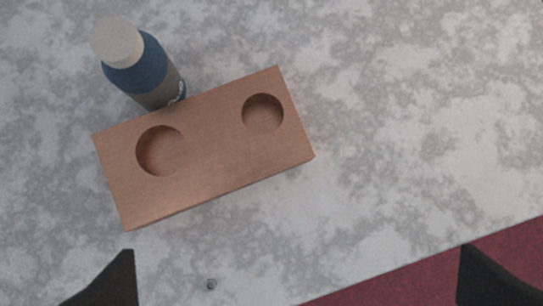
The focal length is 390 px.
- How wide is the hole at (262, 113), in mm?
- 35 millimeters
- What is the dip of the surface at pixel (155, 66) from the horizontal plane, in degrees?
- 68°
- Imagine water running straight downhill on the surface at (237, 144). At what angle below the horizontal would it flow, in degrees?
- 0°
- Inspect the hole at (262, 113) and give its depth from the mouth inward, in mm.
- 28 millimeters
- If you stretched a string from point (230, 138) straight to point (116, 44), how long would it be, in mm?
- 112 millimeters
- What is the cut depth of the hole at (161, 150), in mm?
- 22 millimeters
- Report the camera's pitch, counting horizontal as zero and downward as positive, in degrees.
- 83°
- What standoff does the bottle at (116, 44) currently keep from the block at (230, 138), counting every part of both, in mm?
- 5 millimeters
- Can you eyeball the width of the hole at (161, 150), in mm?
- 42 millimeters
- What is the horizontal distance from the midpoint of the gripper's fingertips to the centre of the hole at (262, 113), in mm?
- 97 millimeters
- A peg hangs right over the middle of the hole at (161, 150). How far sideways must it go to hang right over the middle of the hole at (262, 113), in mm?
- 87 millimeters
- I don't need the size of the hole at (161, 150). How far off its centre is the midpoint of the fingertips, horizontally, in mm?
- 114 millimeters
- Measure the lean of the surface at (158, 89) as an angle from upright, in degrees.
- 0°
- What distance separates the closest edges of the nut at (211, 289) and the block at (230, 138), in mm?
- 62 millimeters
